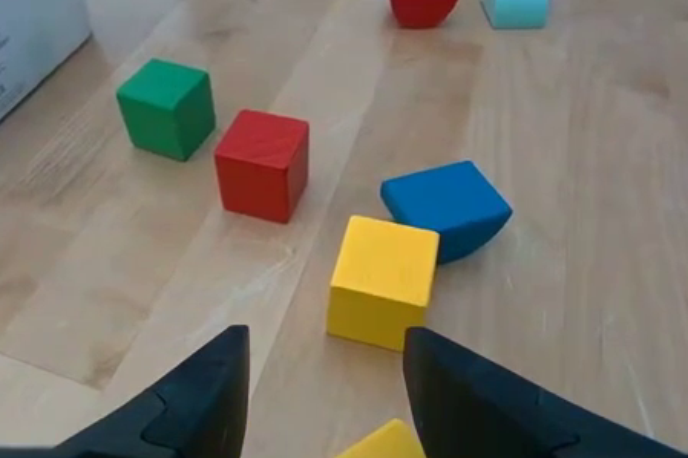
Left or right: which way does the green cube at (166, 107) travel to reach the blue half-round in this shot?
Right.

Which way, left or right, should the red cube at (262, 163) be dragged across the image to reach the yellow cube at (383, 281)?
Right.

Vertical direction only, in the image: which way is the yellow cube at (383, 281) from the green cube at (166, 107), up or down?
Down.

